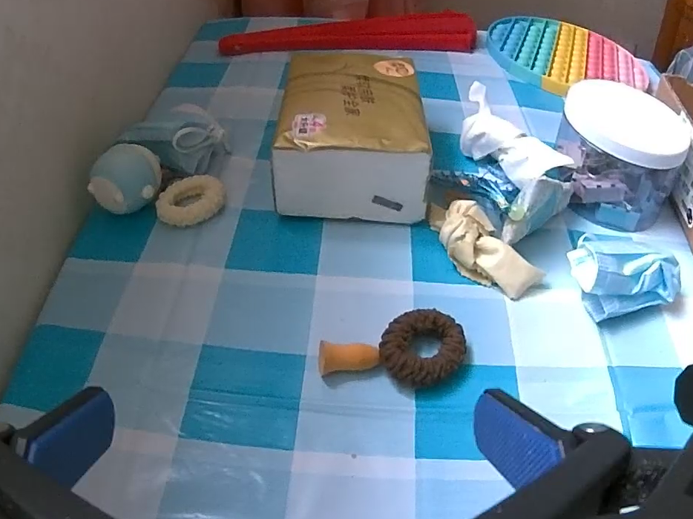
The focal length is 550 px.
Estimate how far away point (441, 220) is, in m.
0.36
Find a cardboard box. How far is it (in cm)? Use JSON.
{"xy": [352, 150], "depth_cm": 32.7}
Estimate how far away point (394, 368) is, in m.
0.27
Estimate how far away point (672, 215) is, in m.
0.37
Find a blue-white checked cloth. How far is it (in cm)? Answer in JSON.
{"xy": [199, 328], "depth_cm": 30.9}
